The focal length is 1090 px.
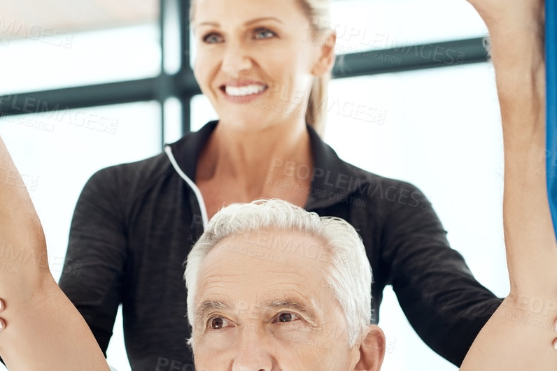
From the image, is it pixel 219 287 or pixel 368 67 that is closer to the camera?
pixel 219 287

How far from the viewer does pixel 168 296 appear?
2.22m

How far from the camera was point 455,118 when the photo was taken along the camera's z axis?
11.4 feet

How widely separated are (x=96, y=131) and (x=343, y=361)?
2.25 metres

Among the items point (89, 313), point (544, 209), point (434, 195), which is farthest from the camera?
point (434, 195)

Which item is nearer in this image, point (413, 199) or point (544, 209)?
point (544, 209)

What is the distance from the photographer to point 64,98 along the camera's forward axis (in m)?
3.82

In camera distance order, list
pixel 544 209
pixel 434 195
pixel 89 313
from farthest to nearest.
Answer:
1. pixel 434 195
2. pixel 89 313
3. pixel 544 209

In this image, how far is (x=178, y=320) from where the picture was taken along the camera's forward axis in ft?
7.30

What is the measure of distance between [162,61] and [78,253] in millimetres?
1645

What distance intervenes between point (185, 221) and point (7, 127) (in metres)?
1.76

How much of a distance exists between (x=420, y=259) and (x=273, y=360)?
53 centimetres

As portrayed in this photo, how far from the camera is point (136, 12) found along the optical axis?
3.92m

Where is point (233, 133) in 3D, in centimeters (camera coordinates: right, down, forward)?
(-10, -11, 231)

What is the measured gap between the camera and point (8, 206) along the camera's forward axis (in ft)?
5.14

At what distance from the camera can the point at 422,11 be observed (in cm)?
361

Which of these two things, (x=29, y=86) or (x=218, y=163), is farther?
(x=29, y=86)

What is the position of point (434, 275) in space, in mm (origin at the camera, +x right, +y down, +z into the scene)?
(292, 169, 2038)

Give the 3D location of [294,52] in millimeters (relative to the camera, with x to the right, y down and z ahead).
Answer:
(34, -273, 2254)

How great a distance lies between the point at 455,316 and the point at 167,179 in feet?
2.30

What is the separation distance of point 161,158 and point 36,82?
66.6 inches

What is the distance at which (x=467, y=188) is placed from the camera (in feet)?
11.0

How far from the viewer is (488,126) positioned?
3.41 metres
